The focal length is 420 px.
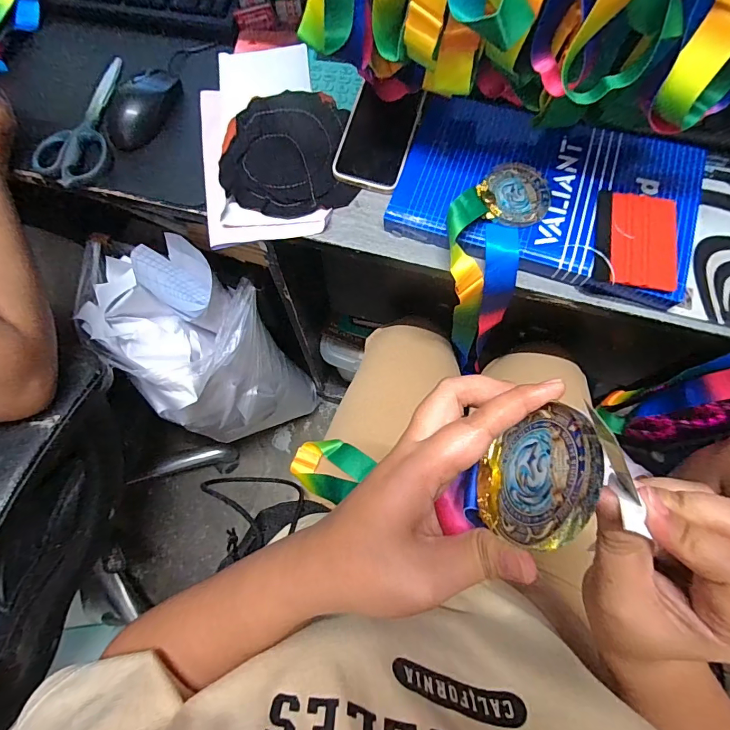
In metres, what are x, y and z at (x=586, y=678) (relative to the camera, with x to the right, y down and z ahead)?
(0.128, 0.181, 0.244)

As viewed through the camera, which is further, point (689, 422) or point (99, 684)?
point (689, 422)

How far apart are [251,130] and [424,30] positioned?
0.749ft

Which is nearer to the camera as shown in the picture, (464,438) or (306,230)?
(464,438)

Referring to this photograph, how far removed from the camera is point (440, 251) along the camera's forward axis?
0.433 meters

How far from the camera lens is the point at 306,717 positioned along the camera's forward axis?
0.199 metres

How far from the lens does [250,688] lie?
0.218 m

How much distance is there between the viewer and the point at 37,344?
0.387 m

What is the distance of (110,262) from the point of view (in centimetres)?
62.3

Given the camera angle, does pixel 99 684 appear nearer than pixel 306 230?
Yes

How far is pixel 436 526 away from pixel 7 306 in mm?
418

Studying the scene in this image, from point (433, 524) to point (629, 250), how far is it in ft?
1.108

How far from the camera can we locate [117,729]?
209mm

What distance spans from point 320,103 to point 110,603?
0.982 meters

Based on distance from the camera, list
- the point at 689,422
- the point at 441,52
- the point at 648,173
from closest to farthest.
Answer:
the point at 441,52, the point at 648,173, the point at 689,422

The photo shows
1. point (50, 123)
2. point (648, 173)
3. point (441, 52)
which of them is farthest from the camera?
point (50, 123)

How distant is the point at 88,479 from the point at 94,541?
0.286ft

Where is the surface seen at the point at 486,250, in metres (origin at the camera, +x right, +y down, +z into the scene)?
(0.118, -0.112, 0.410)

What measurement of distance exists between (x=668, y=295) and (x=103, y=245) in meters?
0.706

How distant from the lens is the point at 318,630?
0.240 metres

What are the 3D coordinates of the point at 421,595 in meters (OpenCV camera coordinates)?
(0.024, 0.099, 0.181)

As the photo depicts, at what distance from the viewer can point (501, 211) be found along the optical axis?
1.317 ft

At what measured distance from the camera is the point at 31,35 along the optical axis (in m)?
0.549
